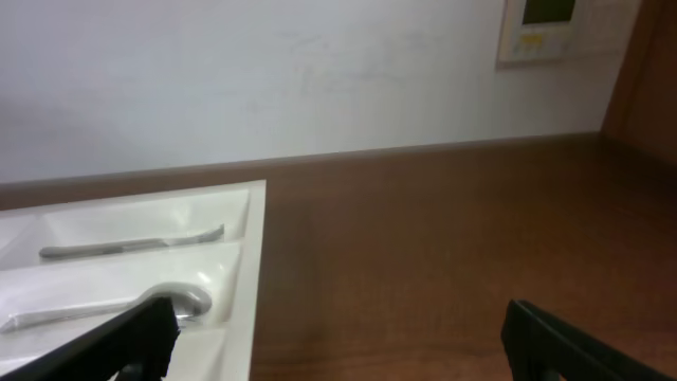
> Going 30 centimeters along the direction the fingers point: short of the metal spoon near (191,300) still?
No.
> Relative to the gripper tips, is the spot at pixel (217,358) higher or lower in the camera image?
Lower.
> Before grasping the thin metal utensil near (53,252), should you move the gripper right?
No.
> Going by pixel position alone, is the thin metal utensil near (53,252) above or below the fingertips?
Above.
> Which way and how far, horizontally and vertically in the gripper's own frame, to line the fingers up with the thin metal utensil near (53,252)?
Left 12.6 inches / down 6.0 inches.
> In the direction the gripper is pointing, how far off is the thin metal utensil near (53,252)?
9.7 inches.
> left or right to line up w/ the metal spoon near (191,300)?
Left.
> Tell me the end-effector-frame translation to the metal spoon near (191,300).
Left 5.4 inches / down 6.2 inches / forward 7.0 inches.
